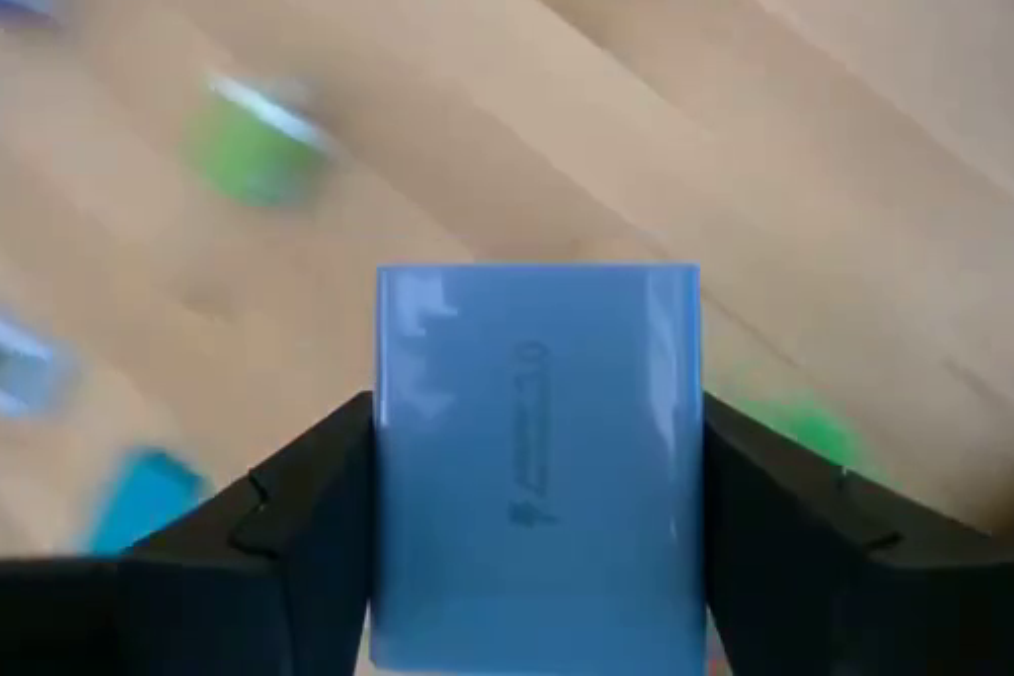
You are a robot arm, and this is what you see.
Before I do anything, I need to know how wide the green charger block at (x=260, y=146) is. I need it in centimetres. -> 5.6 centimetres.
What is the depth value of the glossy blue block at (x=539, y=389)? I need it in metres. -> 0.086 metres.
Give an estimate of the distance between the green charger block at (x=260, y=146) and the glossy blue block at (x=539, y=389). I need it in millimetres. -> 219 millimetres.
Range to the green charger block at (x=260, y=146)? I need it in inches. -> 10.5 inches.
